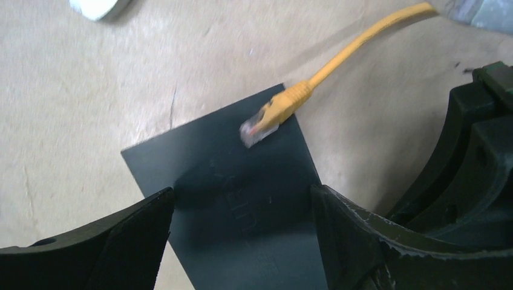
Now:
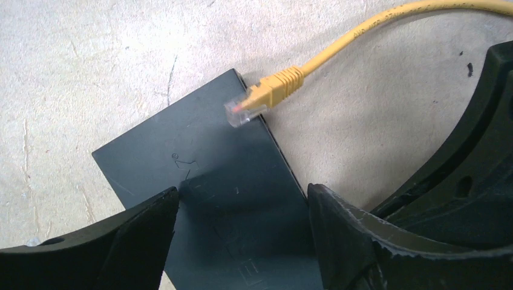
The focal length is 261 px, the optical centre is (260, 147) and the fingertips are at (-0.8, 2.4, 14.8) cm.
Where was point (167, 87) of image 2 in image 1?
[170, 121]
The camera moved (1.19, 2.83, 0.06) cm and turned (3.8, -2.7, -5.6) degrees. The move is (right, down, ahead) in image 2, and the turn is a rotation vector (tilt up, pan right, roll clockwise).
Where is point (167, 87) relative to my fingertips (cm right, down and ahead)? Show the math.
In image 1: (170, 121)
Lens distortion: small
With the camera's turn undone = (170, 121) rotated by (-3.8, 2.7, 5.6) degrees = (186, 131)
Shift in y = 131 − 87 = 44 px
Pixels from centre = 131 − 147 = -16 px
Depth = (focal length × move down − pixels from centre × move ahead) ÷ shift = (261 × 2.83 − (-16) × 0.06) ÷ 44 = (738.63 − (-0.96)) ÷ 44 = 739.59 ÷ 44 = 16.8 cm
Right of the camera = (x − centre x) × depth ÷ focal length = (167 − 260) × 16.8 ÷ 261 = -6.0 cm
Down from the camera = (y − centre y) × depth ÷ focal length = (87 − 147) × 16.8 ÷ 261 = -3.9 cm
Offset = (right, down, depth) − fingertips = (-6.0, -3.9, 16.8) − (-0.8, 2.4, 14.8) = (-5.2, -6.3, 2.0) cm
Between the fingers? no
